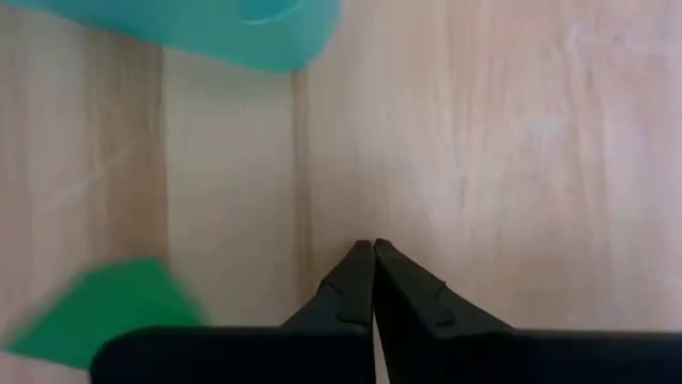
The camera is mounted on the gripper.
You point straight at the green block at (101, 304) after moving nine centimetres to the left and two centimetres down.
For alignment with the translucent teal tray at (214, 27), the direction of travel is left.
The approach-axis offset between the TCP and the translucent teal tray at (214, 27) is two centimetres.
